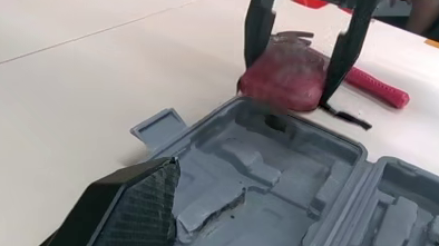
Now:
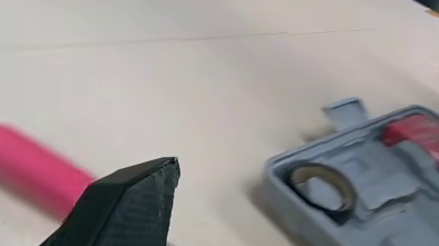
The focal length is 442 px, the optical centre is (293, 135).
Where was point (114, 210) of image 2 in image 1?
on the gripper
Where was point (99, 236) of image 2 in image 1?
on the gripper
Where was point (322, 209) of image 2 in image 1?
out of view
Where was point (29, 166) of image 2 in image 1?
out of view
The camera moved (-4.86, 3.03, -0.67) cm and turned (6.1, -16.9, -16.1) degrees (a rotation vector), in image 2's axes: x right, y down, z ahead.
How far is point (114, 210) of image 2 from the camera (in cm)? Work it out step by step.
In image 1: it moves with the camera, so can't triangulate
Estimated depth ≈ 6.9 cm
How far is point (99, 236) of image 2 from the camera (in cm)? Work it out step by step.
In image 1: it moves with the camera, so can't triangulate
Estimated depth ≈ 6.4 cm
